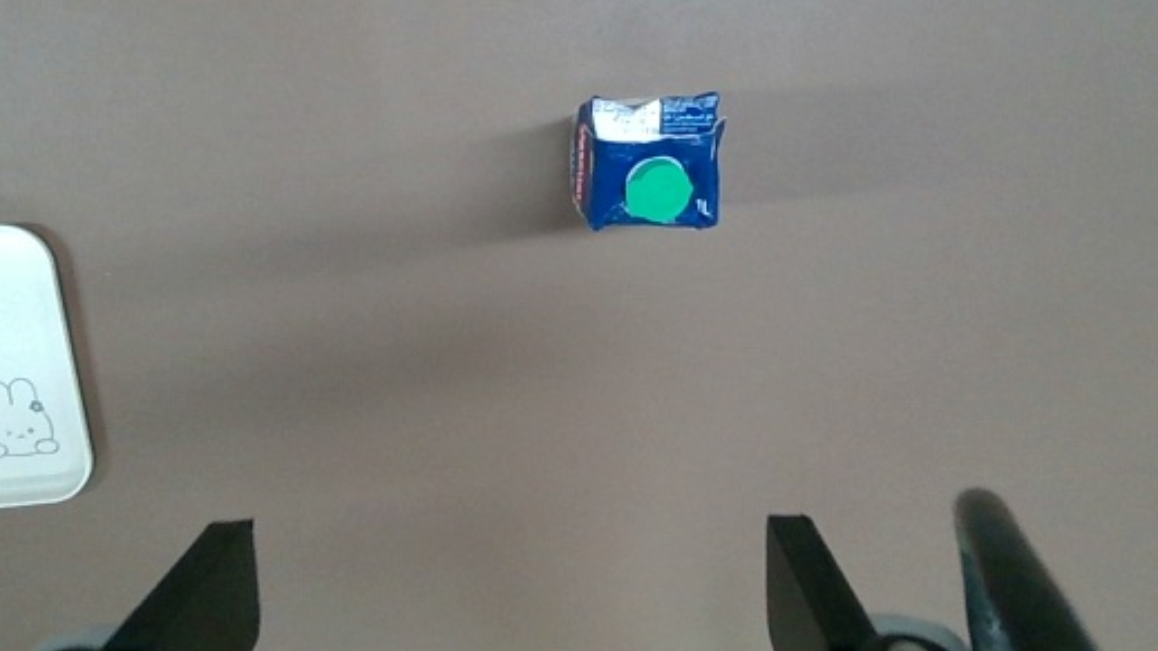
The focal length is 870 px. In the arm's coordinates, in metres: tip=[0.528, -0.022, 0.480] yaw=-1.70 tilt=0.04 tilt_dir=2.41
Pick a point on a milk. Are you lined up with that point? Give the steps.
Milk: at (651, 164)
Going straight down, the gripper lands at: (564, 197)
Error right in the image ~ 0.048 m
Error up in the image ~ 0.045 m
Image right, in the arm's axes = (cos(yaw), sin(yaw)) = (cos(-1.70), sin(-1.70)) = (-0.129, -0.992)
Image up, in the arm's axes = (-sin(yaw), cos(yaw)) = (0.992, -0.129)
Move = error right * image right + error up * image up = 0.048 * (-0.129, -0.992) + 0.045 * (0.992, -0.129) = (0.038, -0.053) m
New position = tip + move = (0.528, -0.022) + (0.038, -0.053) = (0.566, -0.075) m
Length of the move = sqrt(0.038**2 + (-0.053)**2) = 0.065 m
Lined up (within 0.02 m)? 0.065 >= 0.02, so no
